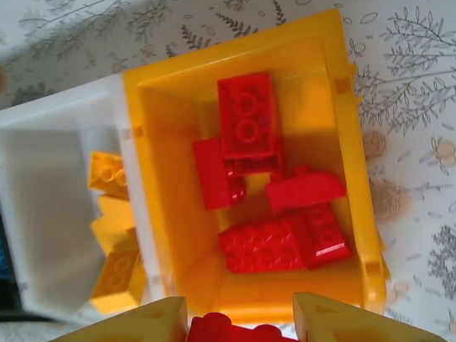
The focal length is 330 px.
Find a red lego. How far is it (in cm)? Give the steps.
Pixel: (223, 190)
Opposite edges: (213, 138), (227, 207)
Span in pixels = sqrt((227 - 213)**2 + (207 - 138)**2) = 70 px
True span ~ 4.7 cm
Distance from the camera = focal length * true span / span in pixels = 330 * 4.7 / 70 = 22.2 cm
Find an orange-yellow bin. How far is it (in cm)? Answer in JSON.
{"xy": [303, 54], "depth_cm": 17.6}
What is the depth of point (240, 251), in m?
0.227
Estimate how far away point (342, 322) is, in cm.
7.2
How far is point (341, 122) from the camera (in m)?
0.153
